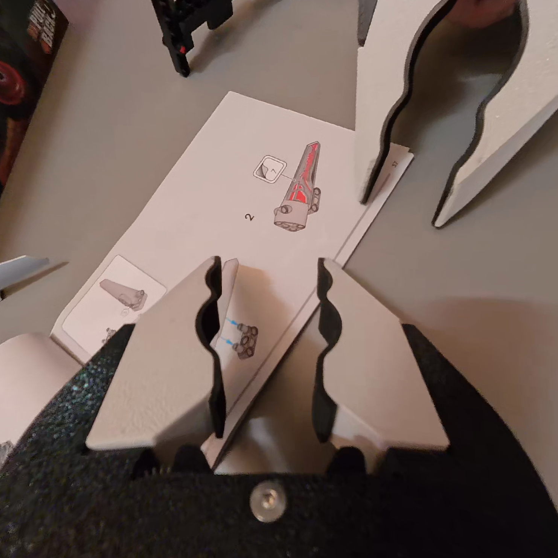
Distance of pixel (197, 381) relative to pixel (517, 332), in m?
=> 0.137 m
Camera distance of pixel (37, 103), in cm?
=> 25.2 cm
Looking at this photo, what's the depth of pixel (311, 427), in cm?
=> 13.6 cm
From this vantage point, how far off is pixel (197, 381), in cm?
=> 7.4 cm
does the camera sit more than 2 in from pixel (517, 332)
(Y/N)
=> Y
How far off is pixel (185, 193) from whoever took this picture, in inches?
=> 7.6 in
